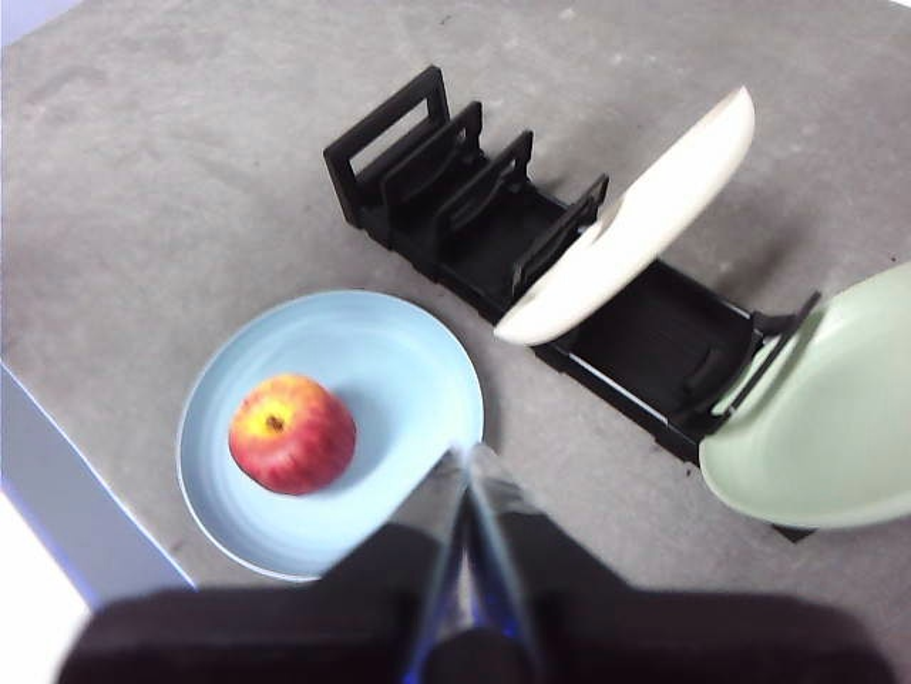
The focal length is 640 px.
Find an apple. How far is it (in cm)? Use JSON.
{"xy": [292, 433], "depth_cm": 36.6}
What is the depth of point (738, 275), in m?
0.48
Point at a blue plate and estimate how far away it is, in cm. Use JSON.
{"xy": [403, 376], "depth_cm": 45.0}
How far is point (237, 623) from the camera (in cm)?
5.4
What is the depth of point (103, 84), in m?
0.62
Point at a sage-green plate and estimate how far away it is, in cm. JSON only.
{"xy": [814, 449], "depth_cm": 35.6}
